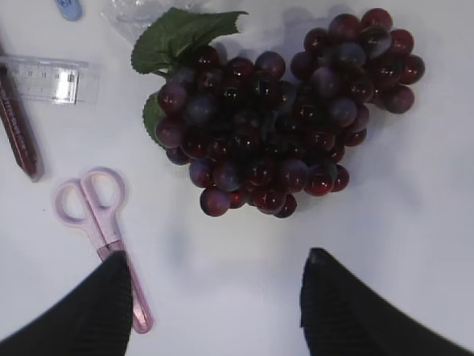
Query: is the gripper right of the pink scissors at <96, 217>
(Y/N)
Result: Y
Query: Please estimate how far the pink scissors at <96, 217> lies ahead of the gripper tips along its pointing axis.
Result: Still 5.9 inches.
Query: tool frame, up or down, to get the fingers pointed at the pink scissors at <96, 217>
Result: Go down.
